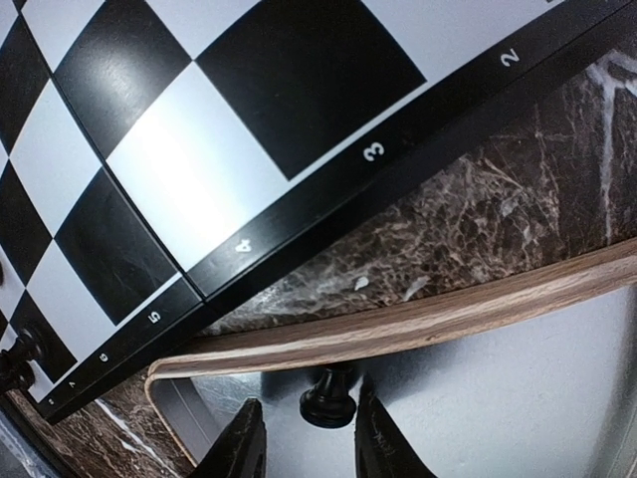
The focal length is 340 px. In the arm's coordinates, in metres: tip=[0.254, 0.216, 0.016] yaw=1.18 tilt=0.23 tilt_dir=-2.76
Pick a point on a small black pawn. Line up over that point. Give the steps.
Small black pawn: pixel (328, 407)
Spot straight below the gripper: (310, 413)
Offset right in the image ~ 0.007 m
Offset up in the image ~ 0.010 m
Image right, in the arm's axes = (cos(yaw), sin(yaw)) = (cos(1.18), sin(1.18)) = (0.381, 0.925)
Image up, in the arm's axes = (-sin(yaw), cos(yaw)) = (-0.925, 0.381)
Move = offset right * image right + offset up * image up = 0.007 * (0.381, 0.925) + 0.010 * (-0.925, 0.381) = (-0.007, 0.010) m
Target = tip + move = (0.254, 0.216) + (-0.007, 0.010) = (0.247, 0.226) m
Length of the move = sqrt((-0.007)**2 + 0.010**2) = 0.012 m
Already lined up (within 0.02 m)? 0.012 < 0.02, so yes
